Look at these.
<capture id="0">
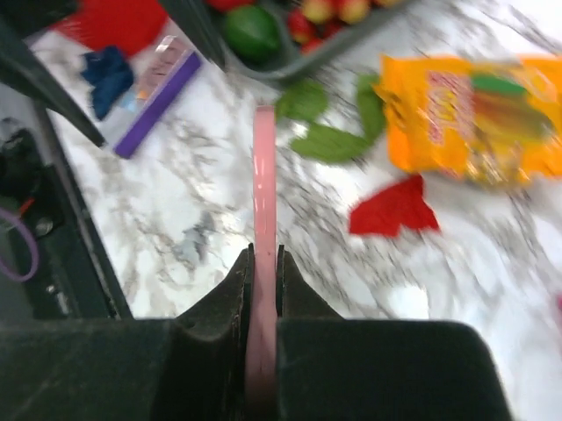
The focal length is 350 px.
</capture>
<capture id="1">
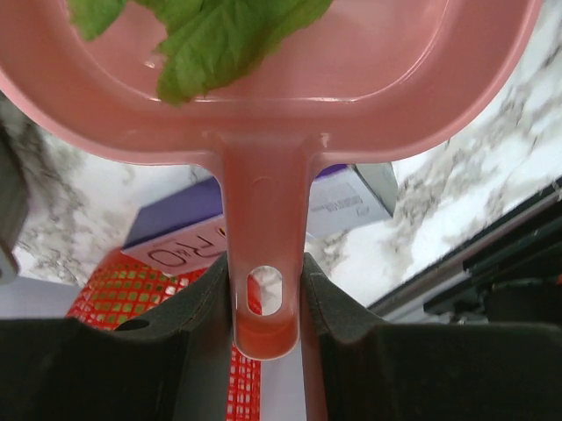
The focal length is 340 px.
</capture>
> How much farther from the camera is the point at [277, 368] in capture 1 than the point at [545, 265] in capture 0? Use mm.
127
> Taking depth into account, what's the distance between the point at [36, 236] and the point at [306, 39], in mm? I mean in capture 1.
340
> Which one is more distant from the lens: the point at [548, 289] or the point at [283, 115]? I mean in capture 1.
point at [548, 289]
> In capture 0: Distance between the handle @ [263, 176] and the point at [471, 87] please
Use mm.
295
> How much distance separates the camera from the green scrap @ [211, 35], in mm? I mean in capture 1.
107
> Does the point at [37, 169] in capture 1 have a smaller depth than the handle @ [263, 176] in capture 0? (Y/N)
N
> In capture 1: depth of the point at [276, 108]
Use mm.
117
